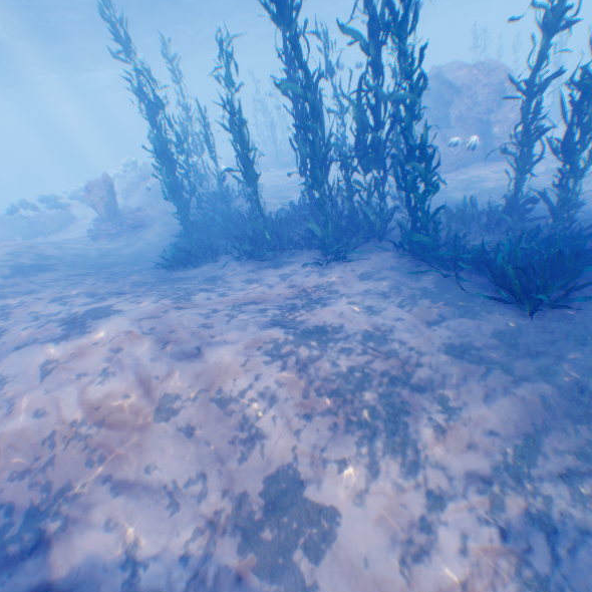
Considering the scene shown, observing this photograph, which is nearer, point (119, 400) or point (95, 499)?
point (95, 499)

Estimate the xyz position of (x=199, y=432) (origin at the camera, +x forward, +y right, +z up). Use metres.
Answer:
(4.54, -1.37, -1.94)

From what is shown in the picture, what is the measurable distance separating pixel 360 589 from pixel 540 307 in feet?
17.6

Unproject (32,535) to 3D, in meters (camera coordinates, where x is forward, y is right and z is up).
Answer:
(3.97, -3.24, -2.95)

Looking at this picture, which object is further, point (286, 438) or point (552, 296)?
point (552, 296)

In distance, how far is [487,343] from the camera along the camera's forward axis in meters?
5.31

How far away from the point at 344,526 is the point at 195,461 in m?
2.09

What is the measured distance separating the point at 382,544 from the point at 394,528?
22 centimetres

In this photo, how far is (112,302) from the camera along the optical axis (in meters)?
7.33

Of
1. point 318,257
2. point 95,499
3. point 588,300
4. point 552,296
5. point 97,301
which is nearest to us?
point 95,499

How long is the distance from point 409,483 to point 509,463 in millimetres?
1280

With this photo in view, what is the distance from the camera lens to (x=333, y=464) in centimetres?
418

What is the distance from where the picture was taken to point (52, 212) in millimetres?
28865

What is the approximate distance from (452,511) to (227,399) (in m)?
3.24

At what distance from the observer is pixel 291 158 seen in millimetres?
29901

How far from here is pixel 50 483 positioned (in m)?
4.25

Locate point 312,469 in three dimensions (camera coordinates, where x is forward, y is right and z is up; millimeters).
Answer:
(4178, 218, -2283)

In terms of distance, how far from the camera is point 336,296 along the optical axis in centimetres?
735

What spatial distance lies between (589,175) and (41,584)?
57.6ft

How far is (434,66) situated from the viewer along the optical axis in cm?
1665

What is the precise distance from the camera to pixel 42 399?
16.1 feet

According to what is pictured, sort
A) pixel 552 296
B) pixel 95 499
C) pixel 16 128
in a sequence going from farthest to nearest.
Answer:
pixel 16 128 → pixel 552 296 → pixel 95 499

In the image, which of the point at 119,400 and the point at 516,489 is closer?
the point at 516,489
